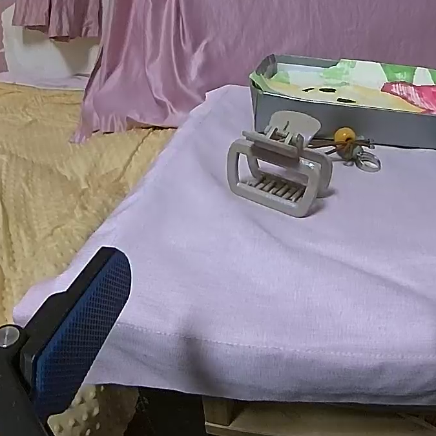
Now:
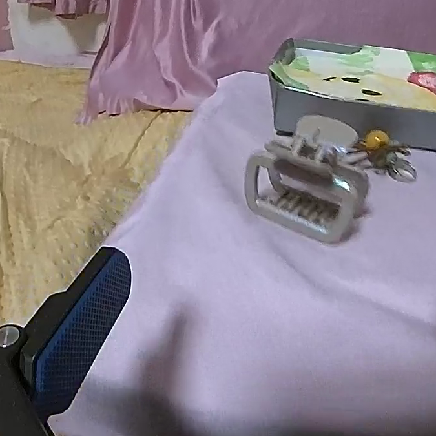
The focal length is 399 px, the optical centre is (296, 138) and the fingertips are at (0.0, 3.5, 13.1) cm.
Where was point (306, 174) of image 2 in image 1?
[278, 157]
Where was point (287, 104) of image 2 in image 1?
[266, 108]
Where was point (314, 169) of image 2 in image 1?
[283, 151]
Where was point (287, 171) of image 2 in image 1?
[262, 156]
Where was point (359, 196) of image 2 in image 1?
[323, 176]
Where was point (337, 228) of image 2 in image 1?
[304, 203]
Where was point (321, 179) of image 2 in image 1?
[290, 161]
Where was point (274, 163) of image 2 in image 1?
[251, 150]
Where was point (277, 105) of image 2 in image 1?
[257, 110]
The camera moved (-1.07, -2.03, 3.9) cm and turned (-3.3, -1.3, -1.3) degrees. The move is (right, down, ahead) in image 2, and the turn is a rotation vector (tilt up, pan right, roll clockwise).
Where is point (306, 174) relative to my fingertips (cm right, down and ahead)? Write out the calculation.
Same point in image 1: (278, 157)
Lens distortion: small
Corrected for the turn = (278, 157) rotated by (3.3, 1.3, 1.3) degrees = (287, 134)
Disparity in y = 134 - 174 = -40 px
Pixels from centre = 134 - 138 = -4 px
Depth = (focal length * move down - pixels from centre * move ahead) / disparity = (399 * (-2.03) - (-4) * 3.9) / (-40) = (-809.97 - (-15.6)) / (-40) = -794.37 / (-40) = 19.9 cm
Right of the camera = (x - centre x) * depth / focal length = (306 - 296) * 19.9 / 399 = 0.5 cm
Down from the camera = (y - centre y) * depth / focal length = (174 - 138) * 19.9 / 399 = 1.8 cm
From the fingertips = (right, down, depth) - fingertips = (0.5, 1.8, 19.9) - (0.0, 3.5, 13.1) = (0.5, -1.7, 6.8) cm
Would the fingertips close on that exact spot? no
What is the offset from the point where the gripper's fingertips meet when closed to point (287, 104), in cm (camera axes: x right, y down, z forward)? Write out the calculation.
Same point in image 1: (266, 108)
Lens distortion: small
Corrected for the turn = (266, 108) rotated by (3.3, 1.3, 1.3) degrees = (276, 84)
Disparity in y = 84 - 104 = -20 px
Pixels from centre = 84 - 138 = -54 px
Depth = (focal length * move down - pixels from centre * move ahead) / disparity = (399 * (-2.03) - (-54) * 3.9) / (-20) = (-809.97 - (-210.6)) / (-20) = -599.37 / (-20) = 30.0 cm
Right of the camera = (x - centre x) * depth / focal length = (287 - 296) * 30.0 / 399 = -0.7 cm
Down from the camera = (y - centre y) * depth / focal length = (104 - 138) * 30.0 / 399 = -2.6 cm
From the fingertips = (right, down, depth) - fingertips = (-0.7, -2.6, 30.0) - (0.0, 3.5, 13.1) = (-0.7, -6.1, 16.9) cm
Would the fingertips close on that exact spot? no
